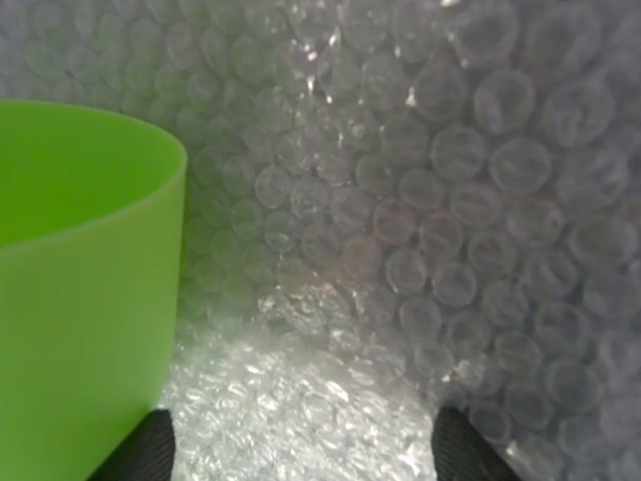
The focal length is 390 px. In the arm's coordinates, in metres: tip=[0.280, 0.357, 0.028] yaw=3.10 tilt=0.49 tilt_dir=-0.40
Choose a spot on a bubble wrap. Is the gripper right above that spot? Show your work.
Bubble wrap: pixel (502, 97)
Spot straight below the gripper: (329, 390)
Offset right in the image ~ 0.033 m
Offset up in the image ~ 0.075 m
Image right, in the arm's axes = (cos(yaw), sin(yaw)) = (cos(3.10), sin(3.10)) = (-0.999, 0.042)
Image up, in the arm's axes = (-sin(yaw), cos(yaw)) = (-0.042, -0.999)
Move = offset right * image right + offset up * image up = 0.033 * (-0.999, 0.042) + 0.075 * (-0.042, -0.999) = (-0.036, -0.074) m
Target = tip + move = (0.280, 0.357) + (-0.036, -0.074) = (0.244, 0.283) m
Distance to move = sqrt((-0.036)**2 + (-0.074)**2) = 0.082 m
Lined up (within 0.02 m)? 0.082 >= 0.02, so no
